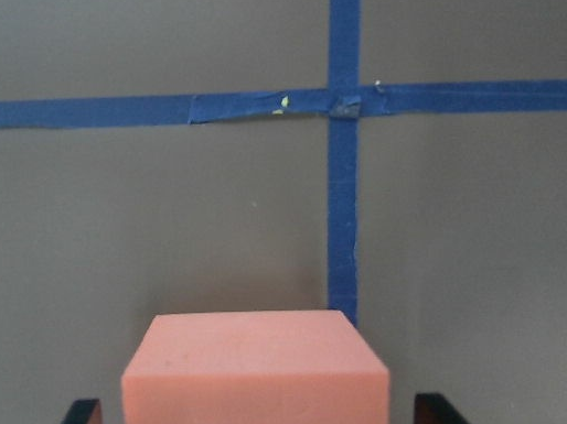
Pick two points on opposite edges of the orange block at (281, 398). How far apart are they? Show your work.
Actual span: about 6.0 cm
Opposite edges: (122, 398), (387, 398)
Apparent span = 387 - 122 = 265 px
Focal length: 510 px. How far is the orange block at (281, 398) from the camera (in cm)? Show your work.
Depth = focal length * actual span / apparent span = 510 * 6.0 / 265 = 11.5 cm
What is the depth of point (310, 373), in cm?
11.3
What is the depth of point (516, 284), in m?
0.170
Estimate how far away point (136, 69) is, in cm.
17.0
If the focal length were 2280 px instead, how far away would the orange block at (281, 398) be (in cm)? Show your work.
Depth = focal length * actual span / apparent span = 2280 * 6.0 / 265 = 51.6 cm
